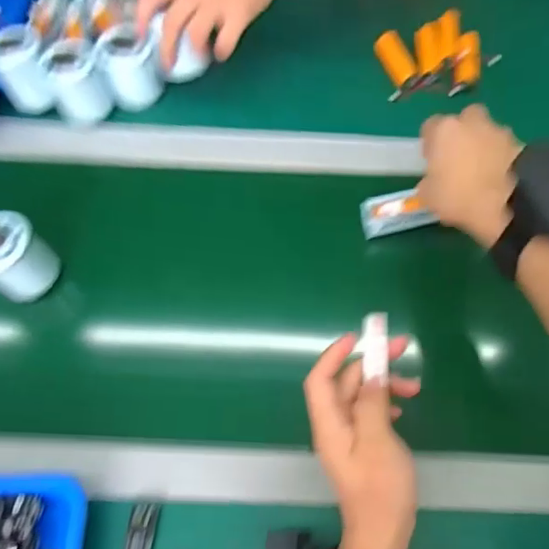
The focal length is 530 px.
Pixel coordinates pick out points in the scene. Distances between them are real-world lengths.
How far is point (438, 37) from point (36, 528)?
652 millimetres

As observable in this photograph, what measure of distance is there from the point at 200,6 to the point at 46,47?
0.546 ft

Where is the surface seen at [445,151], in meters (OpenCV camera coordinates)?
(0.144, -0.100, 0.443)

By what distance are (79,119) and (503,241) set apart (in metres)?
0.491

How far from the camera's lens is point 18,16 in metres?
0.716

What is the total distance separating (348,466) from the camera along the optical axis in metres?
0.332

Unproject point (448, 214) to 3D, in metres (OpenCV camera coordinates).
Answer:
(0.142, -0.047, 0.425)

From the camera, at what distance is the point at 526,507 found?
43.4 centimetres

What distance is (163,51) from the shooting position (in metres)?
0.615

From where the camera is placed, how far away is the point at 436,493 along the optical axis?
47.3 centimetres

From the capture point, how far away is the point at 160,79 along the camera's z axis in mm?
655

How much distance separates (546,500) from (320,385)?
253mm

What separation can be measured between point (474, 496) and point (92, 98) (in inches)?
22.72

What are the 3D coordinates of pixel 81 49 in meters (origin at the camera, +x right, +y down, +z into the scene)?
(-0.193, -0.226, 0.623)

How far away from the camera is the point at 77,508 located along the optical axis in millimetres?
419

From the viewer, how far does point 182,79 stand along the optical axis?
64.9 centimetres

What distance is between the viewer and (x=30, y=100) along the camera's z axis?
64.1 cm
